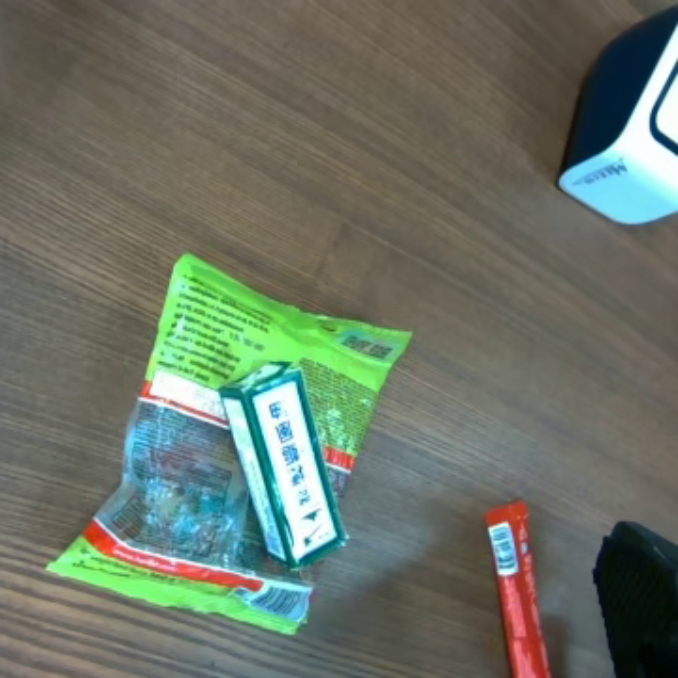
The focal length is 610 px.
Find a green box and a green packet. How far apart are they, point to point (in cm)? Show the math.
Green box: at (266, 402), depth ≈ 28.4 cm
Green packet: at (170, 547), depth ≈ 28.2 cm
Offset in the image plane ≈ 8.0 cm
Depth offset = 28.4 − 28.2 = 0.2 cm
Distance = √(offset in the image plane² + depth offset²) = √(8.0² + 0.2²) = 8.0 cm
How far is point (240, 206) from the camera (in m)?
0.332
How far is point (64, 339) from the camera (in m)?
0.293
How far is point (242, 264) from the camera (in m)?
0.332
